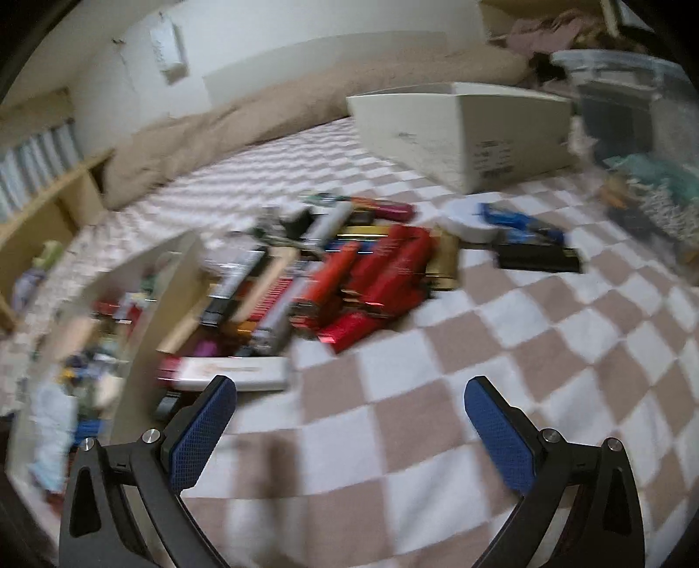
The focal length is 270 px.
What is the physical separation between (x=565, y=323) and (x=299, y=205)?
322mm

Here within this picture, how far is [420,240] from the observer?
193 mm

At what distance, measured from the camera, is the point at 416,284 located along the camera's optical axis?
6.81 inches

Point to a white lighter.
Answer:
(232, 372)

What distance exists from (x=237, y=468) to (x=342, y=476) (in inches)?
2.24

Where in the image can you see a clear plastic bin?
(633, 108)

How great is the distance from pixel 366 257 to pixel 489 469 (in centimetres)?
15.5

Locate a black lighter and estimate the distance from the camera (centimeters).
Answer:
[540, 260], 16.4 centimeters

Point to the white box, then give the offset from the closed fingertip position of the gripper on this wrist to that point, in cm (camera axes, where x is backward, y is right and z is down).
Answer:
(166, 306), offset (-4.1, -14.2, -3.2)

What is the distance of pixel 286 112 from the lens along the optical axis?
29.45 inches

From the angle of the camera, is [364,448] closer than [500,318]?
Yes

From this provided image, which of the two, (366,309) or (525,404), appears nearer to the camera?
(525,404)

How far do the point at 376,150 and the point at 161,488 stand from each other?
0.493 m

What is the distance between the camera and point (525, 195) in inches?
9.39

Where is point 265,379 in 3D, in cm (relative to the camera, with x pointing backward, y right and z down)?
(-14.5, -5.0, 4.5)

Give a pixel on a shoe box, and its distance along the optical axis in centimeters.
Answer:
(462, 136), 22.0 centimeters

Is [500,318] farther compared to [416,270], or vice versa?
[416,270]

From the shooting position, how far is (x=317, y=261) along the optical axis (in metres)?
0.205

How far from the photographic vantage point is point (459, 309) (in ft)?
0.526

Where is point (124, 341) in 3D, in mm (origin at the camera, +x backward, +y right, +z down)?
(-175, -202, 35)

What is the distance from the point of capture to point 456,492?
0.276 ft

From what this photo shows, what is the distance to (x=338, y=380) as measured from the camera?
0.143m
